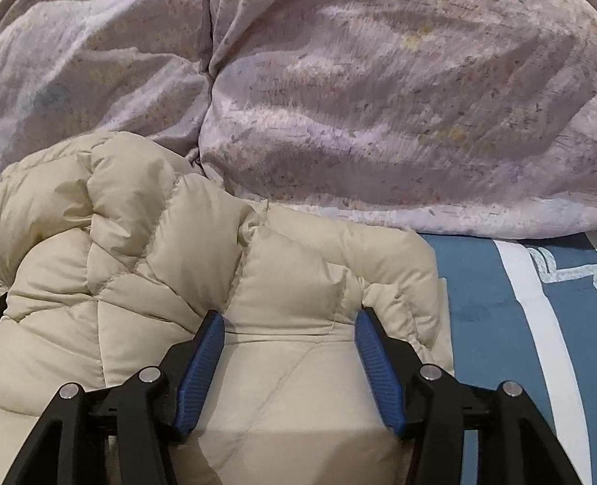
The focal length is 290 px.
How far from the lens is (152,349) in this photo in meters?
0.091

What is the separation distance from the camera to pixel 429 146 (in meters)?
0.168

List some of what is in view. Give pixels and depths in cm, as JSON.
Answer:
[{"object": "jacket", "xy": [277, 276], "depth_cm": 11.3}]

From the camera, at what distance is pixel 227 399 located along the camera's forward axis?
0.085m

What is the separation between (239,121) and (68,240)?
0.142 m

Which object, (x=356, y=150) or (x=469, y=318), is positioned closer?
(x=469, y=318)

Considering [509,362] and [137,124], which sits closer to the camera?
[509,362]

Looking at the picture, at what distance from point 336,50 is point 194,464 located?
0.678 feet

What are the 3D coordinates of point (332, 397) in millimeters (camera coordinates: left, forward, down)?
(-11, 86, 51)

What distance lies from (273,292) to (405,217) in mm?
129

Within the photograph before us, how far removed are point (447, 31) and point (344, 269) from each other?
5.92 inches

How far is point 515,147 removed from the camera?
0.503 feet

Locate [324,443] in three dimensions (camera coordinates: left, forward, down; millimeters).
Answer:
(-8, 72, 59)

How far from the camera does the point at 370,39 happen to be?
0.454 feet

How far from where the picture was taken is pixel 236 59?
18.6 centimetres

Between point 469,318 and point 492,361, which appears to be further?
point 469,318

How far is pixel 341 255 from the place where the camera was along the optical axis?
12.6cm

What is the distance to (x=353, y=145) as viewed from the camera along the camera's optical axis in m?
0.178
